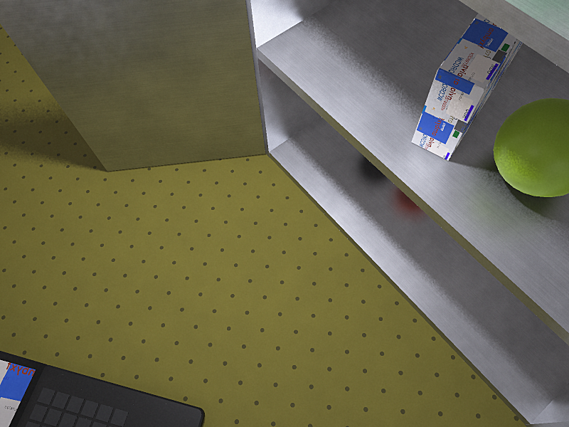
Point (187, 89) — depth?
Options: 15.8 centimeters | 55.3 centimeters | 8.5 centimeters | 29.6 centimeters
55.3 centimeters
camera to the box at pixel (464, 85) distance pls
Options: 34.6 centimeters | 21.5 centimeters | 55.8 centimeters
34.6 centimeters
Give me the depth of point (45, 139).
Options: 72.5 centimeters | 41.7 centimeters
72.5 centimeters
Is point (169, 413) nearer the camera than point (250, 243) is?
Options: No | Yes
Yes
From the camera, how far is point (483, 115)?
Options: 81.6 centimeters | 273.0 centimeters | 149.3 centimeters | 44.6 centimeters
44.6 centimeters
